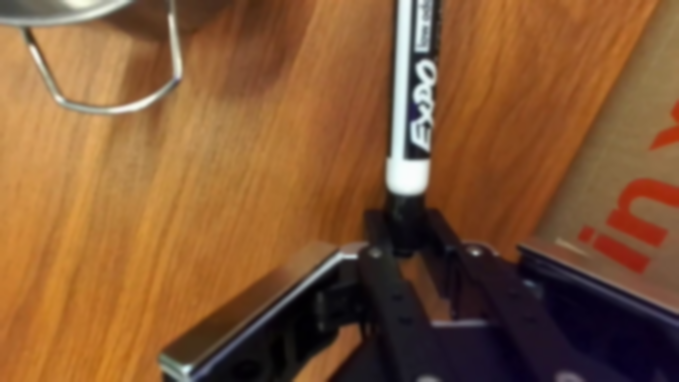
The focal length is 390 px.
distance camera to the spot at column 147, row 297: 6.9 in
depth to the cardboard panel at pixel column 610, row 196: 6.1 in
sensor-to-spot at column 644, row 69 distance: 6.1 in
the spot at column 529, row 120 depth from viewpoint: 6.4 in
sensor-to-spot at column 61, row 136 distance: 6.0 in
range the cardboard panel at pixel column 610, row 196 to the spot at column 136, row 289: 8.0 in
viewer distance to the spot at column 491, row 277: 4.2 in
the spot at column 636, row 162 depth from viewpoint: 5.8 in
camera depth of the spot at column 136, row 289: 6.8 in
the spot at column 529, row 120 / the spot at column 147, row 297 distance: 7.2 in
